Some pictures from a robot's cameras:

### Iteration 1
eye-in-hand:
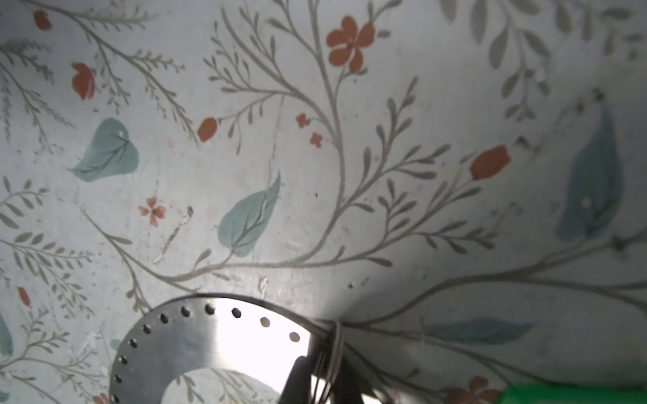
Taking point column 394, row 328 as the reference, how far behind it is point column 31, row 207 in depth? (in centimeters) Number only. 3.2
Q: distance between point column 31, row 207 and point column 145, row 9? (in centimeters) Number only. 9.6

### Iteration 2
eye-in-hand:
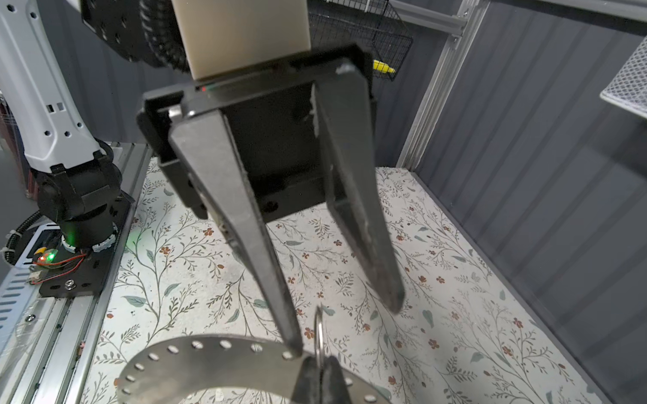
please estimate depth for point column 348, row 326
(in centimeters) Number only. 44.8
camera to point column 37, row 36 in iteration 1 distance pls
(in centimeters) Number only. 10.6
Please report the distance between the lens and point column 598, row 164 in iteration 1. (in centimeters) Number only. 7.0

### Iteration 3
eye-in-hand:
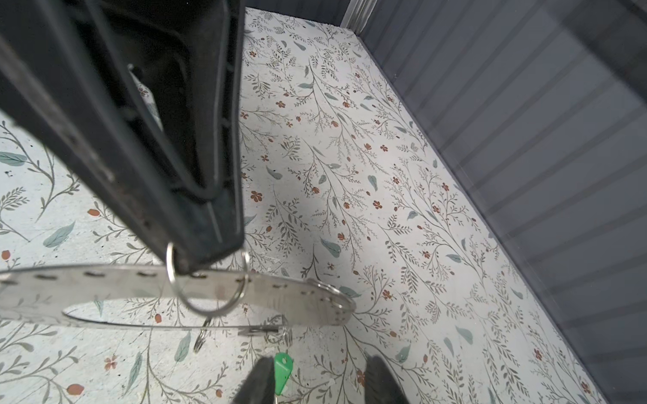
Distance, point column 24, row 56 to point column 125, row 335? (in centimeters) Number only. 27.6
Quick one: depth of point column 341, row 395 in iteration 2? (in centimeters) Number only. 7.4
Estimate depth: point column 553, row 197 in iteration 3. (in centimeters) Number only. 51.3
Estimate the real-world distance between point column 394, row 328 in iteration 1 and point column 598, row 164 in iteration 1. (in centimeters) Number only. 6.8
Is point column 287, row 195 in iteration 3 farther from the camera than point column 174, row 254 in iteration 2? no
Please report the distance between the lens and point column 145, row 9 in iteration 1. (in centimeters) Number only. 9.3
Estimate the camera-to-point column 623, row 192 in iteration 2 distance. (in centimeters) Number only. 46.3
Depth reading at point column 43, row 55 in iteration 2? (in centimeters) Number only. 32.7
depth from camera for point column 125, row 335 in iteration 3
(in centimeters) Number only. 25.4
